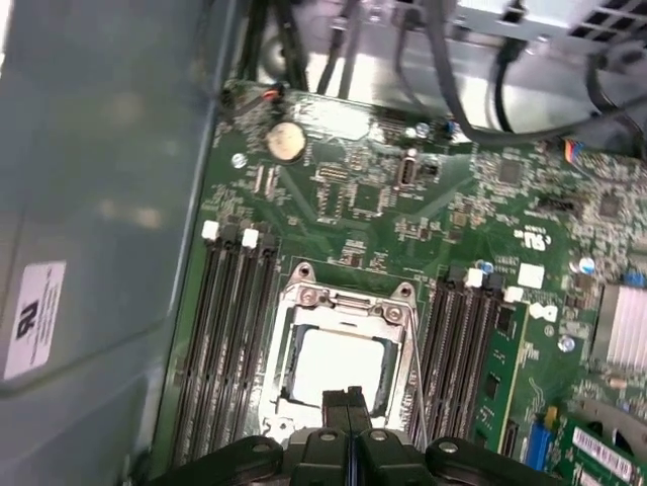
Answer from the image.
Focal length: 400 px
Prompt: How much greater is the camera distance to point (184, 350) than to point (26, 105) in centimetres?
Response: 12.7 cm

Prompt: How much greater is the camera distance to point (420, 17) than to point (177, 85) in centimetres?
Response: 6.1 cm

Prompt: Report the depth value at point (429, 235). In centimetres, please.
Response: 21.8 cm

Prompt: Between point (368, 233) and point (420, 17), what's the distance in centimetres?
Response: 12.9 cm

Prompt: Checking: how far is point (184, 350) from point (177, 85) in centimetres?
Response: 13.4 cm

